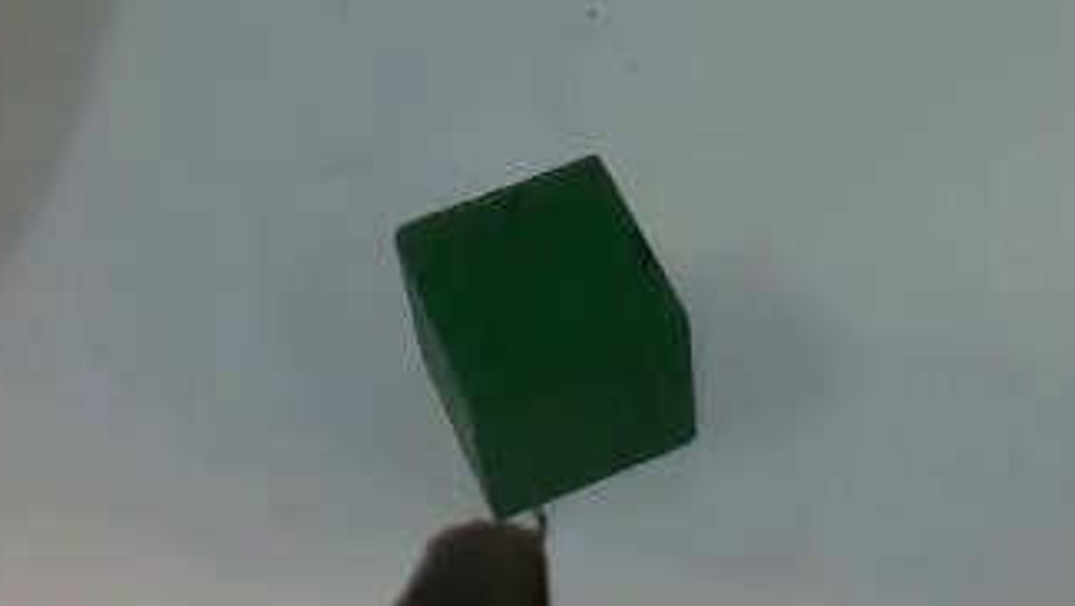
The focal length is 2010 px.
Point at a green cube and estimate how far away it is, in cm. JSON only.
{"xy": [554, 326], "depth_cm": 40.7}
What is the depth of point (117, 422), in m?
0.459
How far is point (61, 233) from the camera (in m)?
0.494
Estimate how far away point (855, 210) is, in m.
0.483
